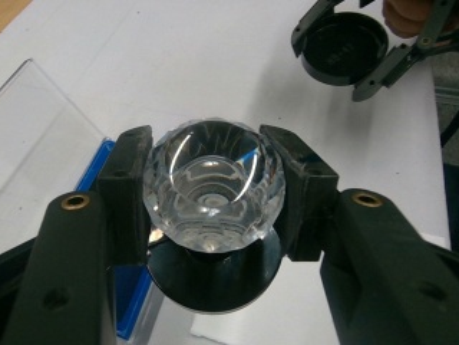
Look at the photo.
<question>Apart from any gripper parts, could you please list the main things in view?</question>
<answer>Clear faceted glass object, blue-edged clear plastic item, white surface</answer>
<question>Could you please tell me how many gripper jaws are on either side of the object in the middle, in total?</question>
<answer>There are two gripper jaws, one on each side.</answer>
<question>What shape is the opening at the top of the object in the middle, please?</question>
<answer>The opening is round.</answer>
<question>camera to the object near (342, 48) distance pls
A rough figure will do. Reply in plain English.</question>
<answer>The camera is separated from the object near (342, 48) by 21 cm.</answer>
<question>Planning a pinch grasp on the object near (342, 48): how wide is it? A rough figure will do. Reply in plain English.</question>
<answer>The span of the object near (342, 48) from edge to edge is 5 cm.</answer>
